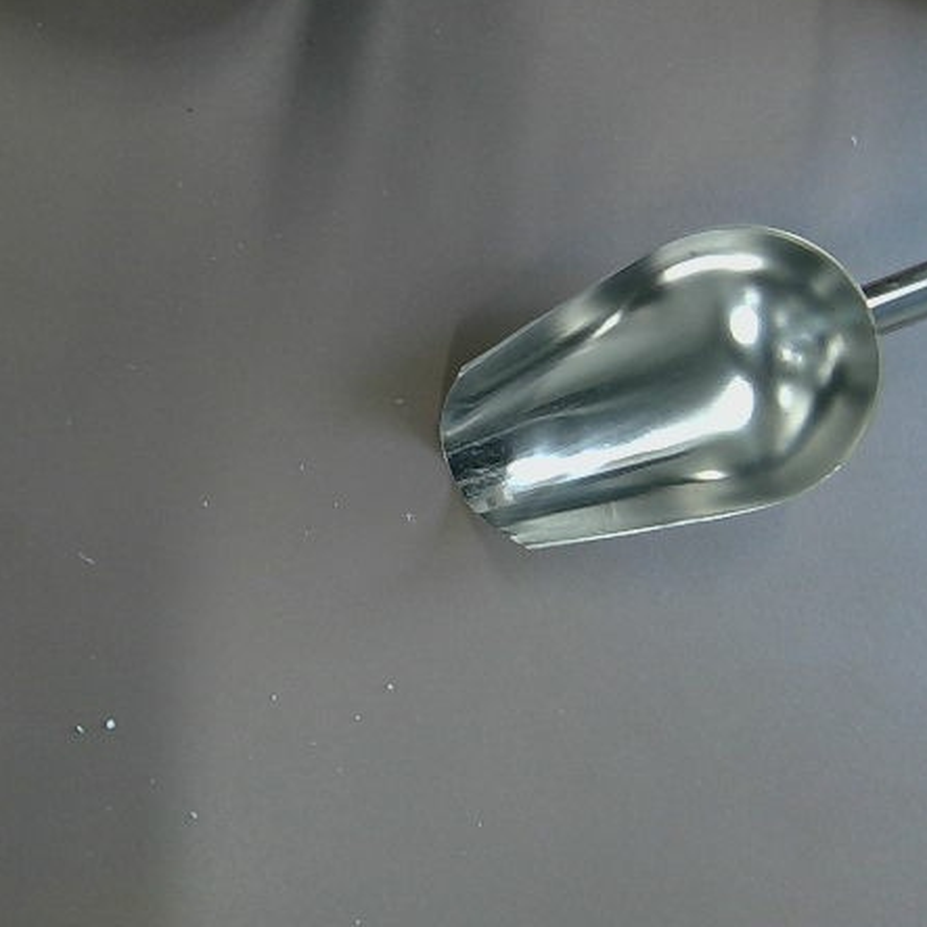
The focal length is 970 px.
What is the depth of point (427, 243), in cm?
36.3
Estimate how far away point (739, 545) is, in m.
0.370
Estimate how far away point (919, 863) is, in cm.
37.4
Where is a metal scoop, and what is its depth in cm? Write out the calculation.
Position in the image: (699, 388)
Edge pixels: (707, 230), (766, 505)
Size in pixels = √((766 - 707)² + (505 - 230)²) = 281 px
Real size ≈ 9.8 cm
Distance from the camera = focal length · real size / size in pixels = 970 · 9.8 / 281 = 33.8 cm
